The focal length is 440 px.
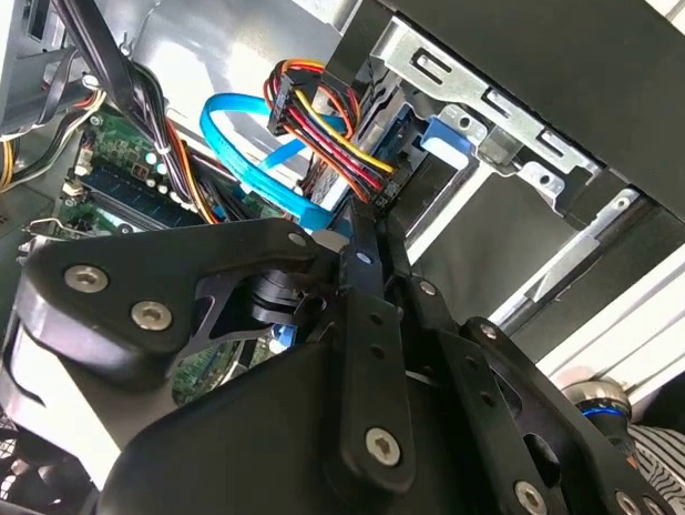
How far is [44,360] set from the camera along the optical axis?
0.070 meters

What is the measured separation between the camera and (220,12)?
0.271 metres

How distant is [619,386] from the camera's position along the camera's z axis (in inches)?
16.42

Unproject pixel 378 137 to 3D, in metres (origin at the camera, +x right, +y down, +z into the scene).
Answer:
(0.013, -0.044, 0.162)

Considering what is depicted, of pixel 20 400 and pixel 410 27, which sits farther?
pixel 410 27

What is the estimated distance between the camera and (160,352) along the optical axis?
0.069 metres

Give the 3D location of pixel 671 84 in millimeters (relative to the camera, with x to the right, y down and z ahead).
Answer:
(91, -48, 121)

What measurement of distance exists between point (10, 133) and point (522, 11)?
0.778ft

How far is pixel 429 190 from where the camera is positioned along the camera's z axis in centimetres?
16.3

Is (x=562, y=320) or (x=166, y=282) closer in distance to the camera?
(x=166, y=282)

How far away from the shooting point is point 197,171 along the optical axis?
25.9 cm

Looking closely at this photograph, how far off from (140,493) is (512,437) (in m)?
0.063

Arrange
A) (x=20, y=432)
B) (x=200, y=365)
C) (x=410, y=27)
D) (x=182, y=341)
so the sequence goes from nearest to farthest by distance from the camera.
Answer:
(x=182, y=341)
(x=410, y=27)
(x=20, y=432)
(x=200, y=365)

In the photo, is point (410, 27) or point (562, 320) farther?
point (562, 320)

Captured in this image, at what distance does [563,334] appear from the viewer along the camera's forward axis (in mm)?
168

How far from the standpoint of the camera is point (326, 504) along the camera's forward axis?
6.2cm

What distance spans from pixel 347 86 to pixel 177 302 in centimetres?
8.4

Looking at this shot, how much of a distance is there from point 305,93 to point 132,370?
0.118 metres

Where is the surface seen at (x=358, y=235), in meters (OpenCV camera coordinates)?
(0.005, -0.007, 0.136)

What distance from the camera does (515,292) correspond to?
16.9cm

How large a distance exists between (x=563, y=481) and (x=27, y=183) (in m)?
0.385

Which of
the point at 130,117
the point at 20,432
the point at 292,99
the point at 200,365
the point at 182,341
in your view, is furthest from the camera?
the point at 200,365

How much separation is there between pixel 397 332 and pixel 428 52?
80 millimetres
